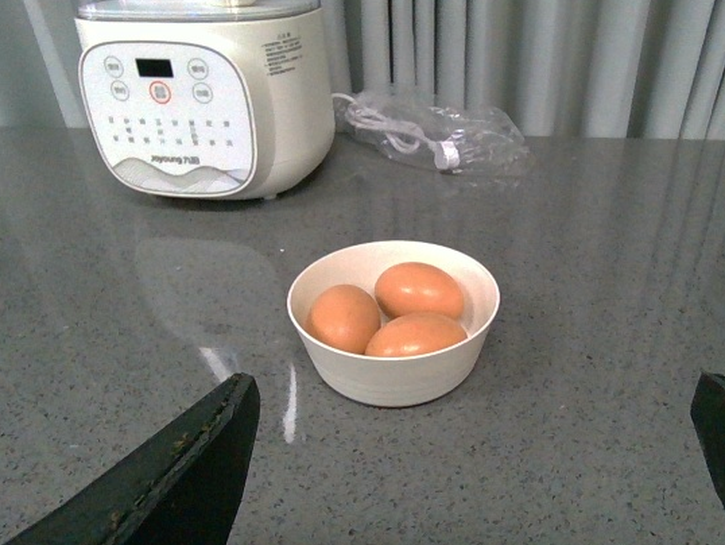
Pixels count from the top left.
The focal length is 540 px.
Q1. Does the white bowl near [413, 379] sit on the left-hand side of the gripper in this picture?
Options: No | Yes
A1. Yes

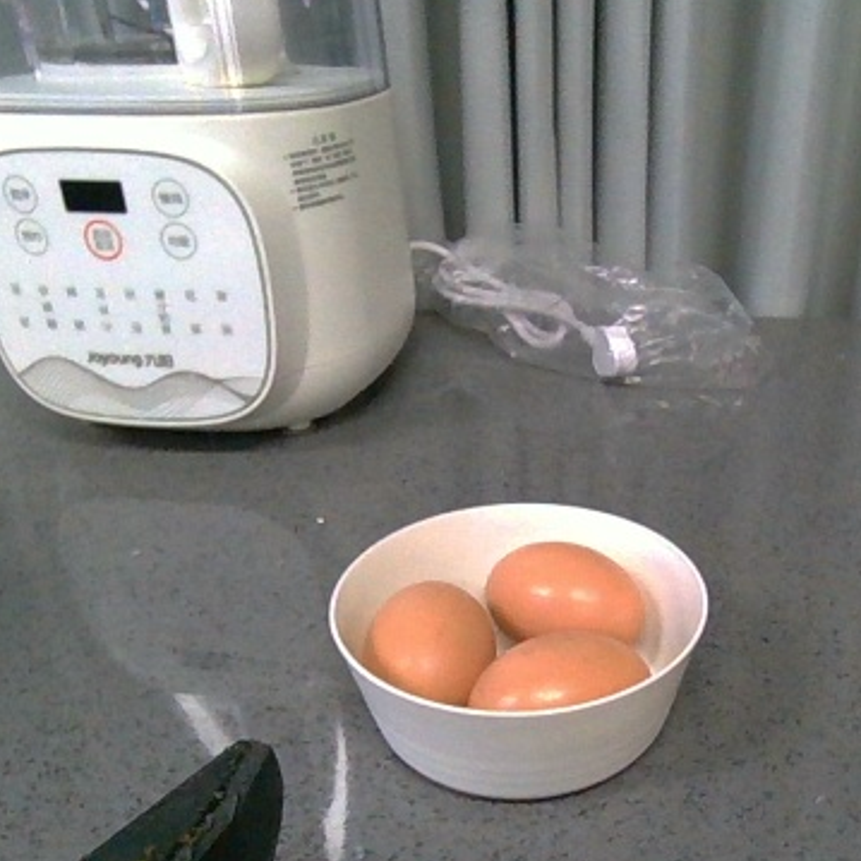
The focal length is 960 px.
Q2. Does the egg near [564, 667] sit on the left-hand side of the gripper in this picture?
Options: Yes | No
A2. Yes

